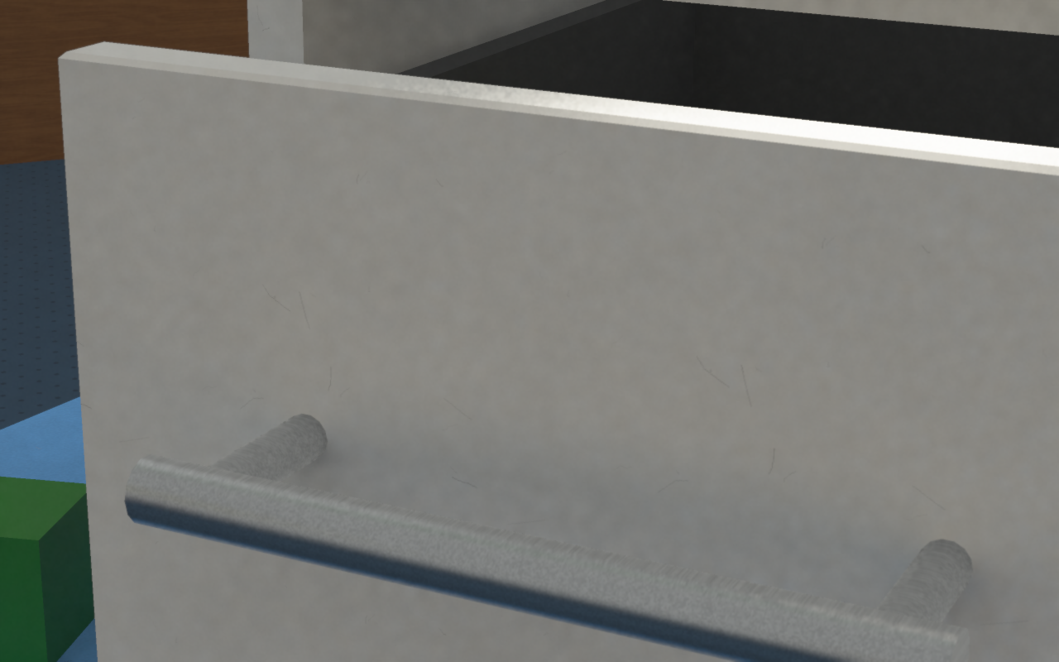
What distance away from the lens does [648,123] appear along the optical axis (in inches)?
11.57

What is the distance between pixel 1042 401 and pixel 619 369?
0.063 meters

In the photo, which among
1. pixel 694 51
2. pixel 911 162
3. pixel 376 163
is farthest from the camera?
pixel 694 51

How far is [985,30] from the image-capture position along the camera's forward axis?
527 millimetres

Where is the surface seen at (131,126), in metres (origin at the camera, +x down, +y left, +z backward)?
(-0.033, 0.065, -0.335)

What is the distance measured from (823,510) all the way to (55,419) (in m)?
0.303

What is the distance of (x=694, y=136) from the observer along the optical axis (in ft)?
0.954

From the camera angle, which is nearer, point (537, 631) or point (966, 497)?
point (966, 497)

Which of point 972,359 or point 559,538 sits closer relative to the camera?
point 972,359

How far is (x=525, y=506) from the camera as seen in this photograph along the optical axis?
322 millimetres

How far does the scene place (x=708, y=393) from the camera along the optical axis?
0.989 feet

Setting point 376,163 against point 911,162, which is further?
point 376,163

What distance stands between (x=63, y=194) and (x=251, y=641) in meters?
3.197

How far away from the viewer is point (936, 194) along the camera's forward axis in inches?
10.91

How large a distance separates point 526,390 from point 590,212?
3.1cm

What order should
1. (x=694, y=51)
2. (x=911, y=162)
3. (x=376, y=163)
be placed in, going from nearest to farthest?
(x=911, y=162) → (x=376, y=163) → (x=694, y=51)

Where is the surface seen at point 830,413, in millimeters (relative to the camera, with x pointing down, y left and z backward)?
(12, -43, -293)

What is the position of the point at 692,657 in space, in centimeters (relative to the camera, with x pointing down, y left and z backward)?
(5.0, -2.5, -31.6)

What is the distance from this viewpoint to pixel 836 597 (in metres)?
0.301

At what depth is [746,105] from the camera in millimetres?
562

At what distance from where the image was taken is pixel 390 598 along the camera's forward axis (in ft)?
1.112

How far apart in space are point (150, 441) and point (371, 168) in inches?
2.75
